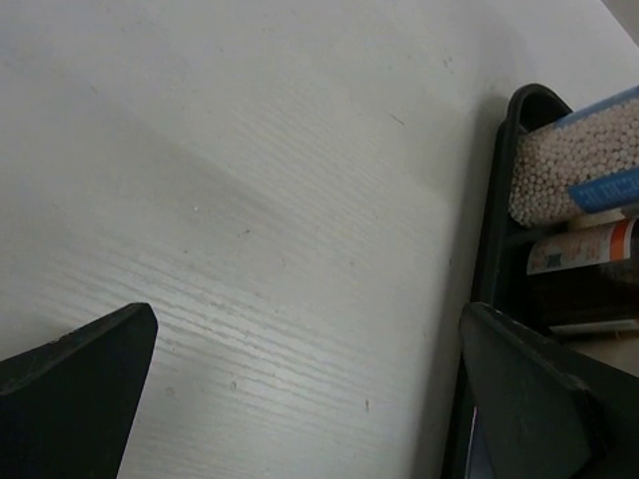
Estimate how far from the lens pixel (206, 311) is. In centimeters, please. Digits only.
19.7
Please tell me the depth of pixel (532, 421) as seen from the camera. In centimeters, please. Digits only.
9.8
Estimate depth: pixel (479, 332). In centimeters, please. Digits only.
13.2
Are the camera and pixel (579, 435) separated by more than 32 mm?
yes
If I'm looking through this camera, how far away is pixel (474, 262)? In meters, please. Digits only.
0.295
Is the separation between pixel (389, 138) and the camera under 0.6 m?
yes
